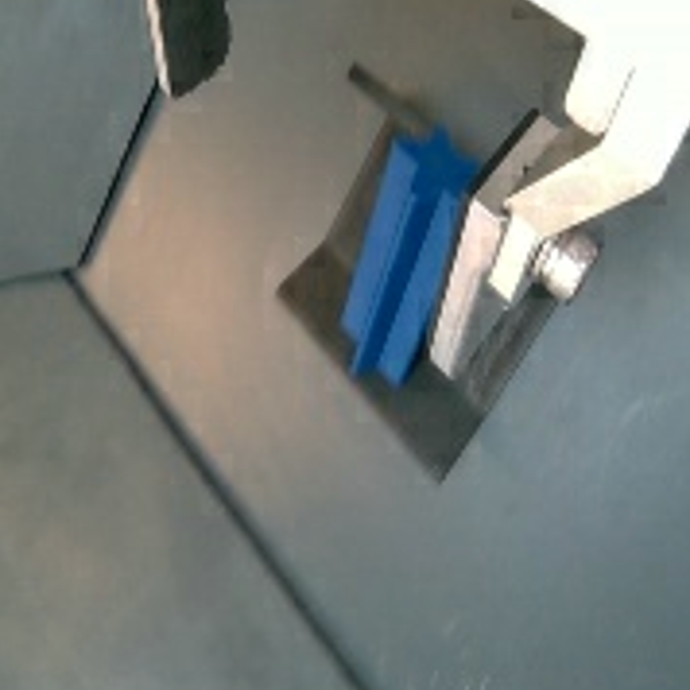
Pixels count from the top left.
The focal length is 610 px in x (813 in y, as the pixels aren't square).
Measured from the camera, is the spot at (598, 664) farther than the spot at (44, 412)?
A. No
B. Yes
Answer:
A. No
So how far away from us is the spot at (60, 44) in this picture?
A. 22.9in
B. 14.8in
C. 9.6in
Answer:
B. 14.8in
Measure how far the spot at (463, 571) and the spot at (598, 664) are from each other.
A. 4.7in
B. 1.8in
C. 7.6in
D. 2.9in
Answer:
D. 2.9in
Looking at this photo, what's the depth of the spot at (463, 571)?
A. 13.9in
B. 20.6in
C. 9.4in
Answer:
A. 13.9in
What's the camera's distance to the spot at (118, 660)?
A. 14.1in
B. 8.4in
Answer:
A. 14.1in
